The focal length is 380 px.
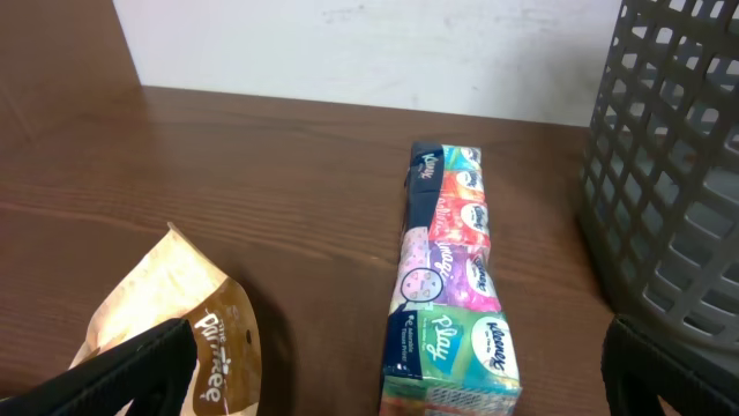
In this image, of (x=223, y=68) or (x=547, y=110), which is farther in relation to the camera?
(x=223, y=68)

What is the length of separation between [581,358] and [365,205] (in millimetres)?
237

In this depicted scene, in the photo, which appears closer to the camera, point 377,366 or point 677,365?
point 677,365

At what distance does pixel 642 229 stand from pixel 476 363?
0.153 meters

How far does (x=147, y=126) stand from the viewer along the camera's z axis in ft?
1.803

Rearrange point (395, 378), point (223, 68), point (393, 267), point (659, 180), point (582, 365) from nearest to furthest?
point (395, 378) → point (659, 180) → point (582, 365) → point (393, 267) → point (223, 68)

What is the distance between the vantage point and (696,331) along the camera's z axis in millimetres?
232

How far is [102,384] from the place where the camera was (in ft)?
0.212

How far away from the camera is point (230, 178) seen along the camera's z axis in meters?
0.441

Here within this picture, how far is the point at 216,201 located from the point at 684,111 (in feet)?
1.310

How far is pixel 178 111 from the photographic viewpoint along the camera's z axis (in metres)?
0.593

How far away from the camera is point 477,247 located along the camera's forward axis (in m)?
0.266

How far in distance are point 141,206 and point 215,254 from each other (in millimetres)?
126

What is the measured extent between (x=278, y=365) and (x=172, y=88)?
1.980ft

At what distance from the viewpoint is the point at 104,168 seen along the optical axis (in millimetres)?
454

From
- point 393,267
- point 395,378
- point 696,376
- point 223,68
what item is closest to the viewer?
point 696,376

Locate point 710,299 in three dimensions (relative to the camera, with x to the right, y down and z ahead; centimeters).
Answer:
(20.6, 5.5, 22.5)

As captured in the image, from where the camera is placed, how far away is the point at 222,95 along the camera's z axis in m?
0.651

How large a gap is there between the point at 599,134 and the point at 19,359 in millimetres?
492

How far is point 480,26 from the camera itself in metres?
0.524

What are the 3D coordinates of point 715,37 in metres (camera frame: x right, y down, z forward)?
(0.180, -0.090, 0.194)

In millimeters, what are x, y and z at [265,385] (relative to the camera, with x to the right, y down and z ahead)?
(-70, 116, 246)
